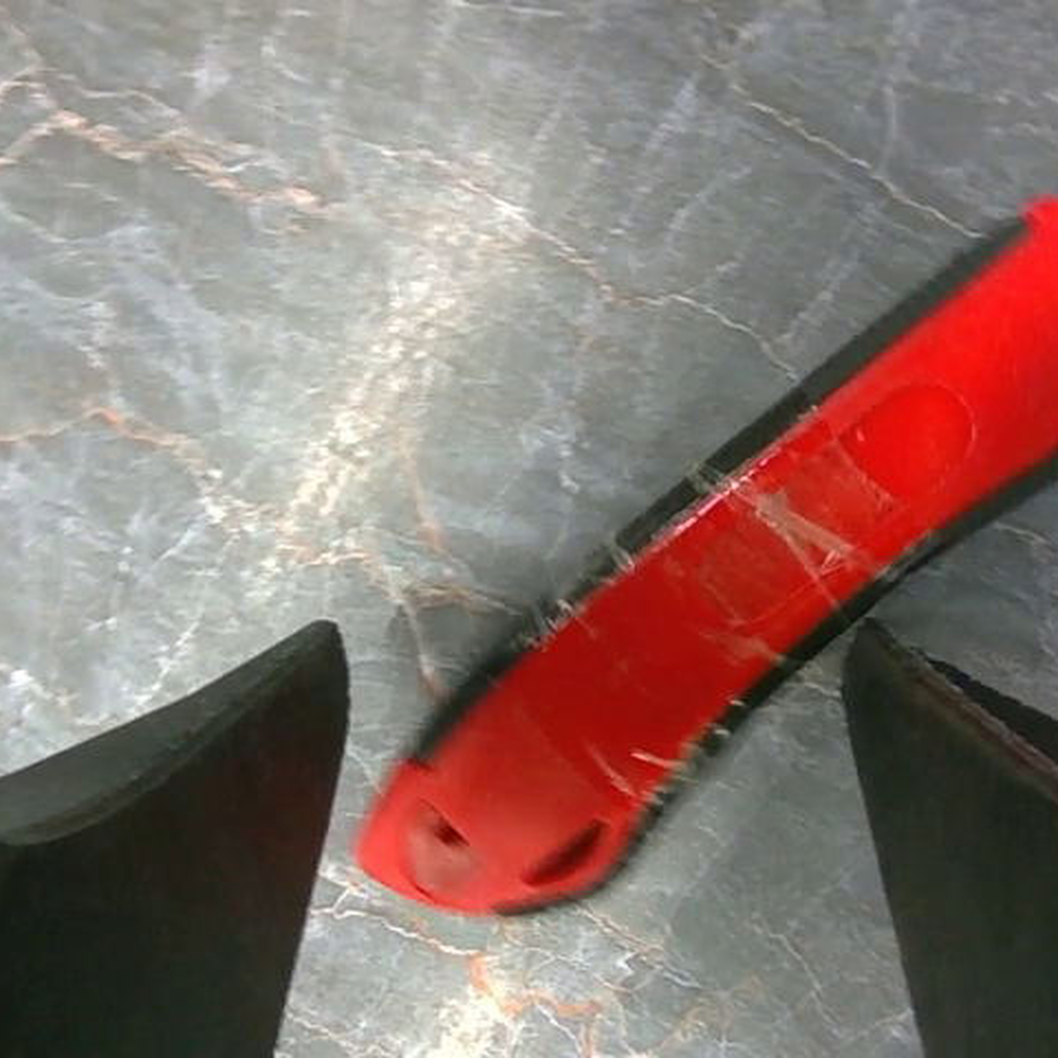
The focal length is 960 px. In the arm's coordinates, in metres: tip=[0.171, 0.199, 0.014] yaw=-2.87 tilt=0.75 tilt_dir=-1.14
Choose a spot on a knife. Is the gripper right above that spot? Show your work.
Knife: at (951, 408)
Where the gripper would land: (595, 638)
Gap right in the picture ≈ 0.050 m
Gap up in the picture ≈ 0.037 m
Picture right, in the arm's axes = (cos(yaw), sin(yaw)) = (cos(-2.87), sin(-2.87)) = (-0.963, -0.268)
Picture up, in the arm's axes = (-sin(yaw), cos(yaw)) = (0.268, -0.963)
Move = gap right * picture right + gap up * picture up = 0.050 * (-0.963, -0.268) + 0.037 * (0.268, -0.963) = (-0.038, -0.049) m
Target = tip + move = (0.171, 0.199) + (-0.038, -0.049) = (0.133, 0.150) m
Length of the move = sqrt((-0.038)^2 + (-0.049)^2) = 0.062 m
Lined up (within 0.02 m)? 0.062 >= 0.02, so no
